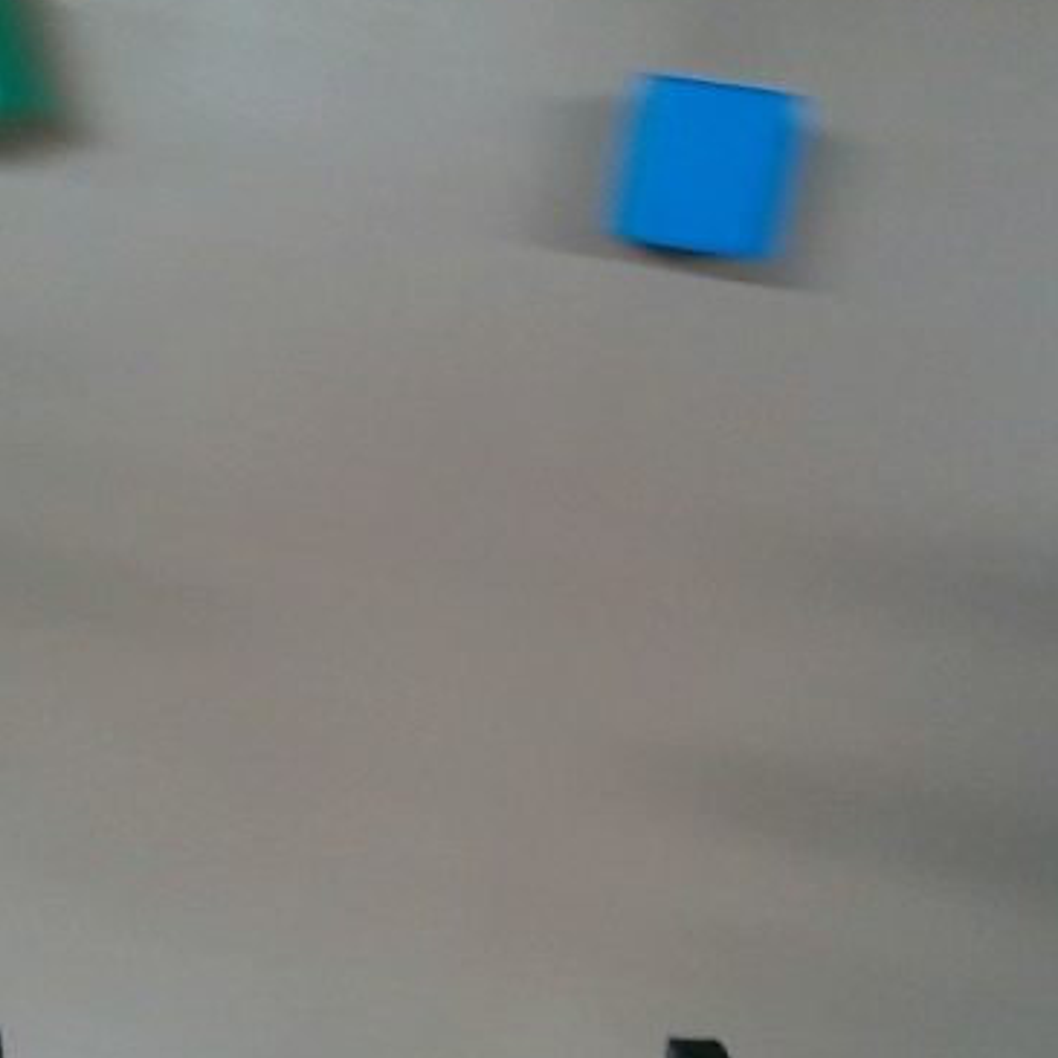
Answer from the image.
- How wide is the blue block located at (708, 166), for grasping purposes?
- 2.1 in
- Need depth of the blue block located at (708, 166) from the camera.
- 13.8 in
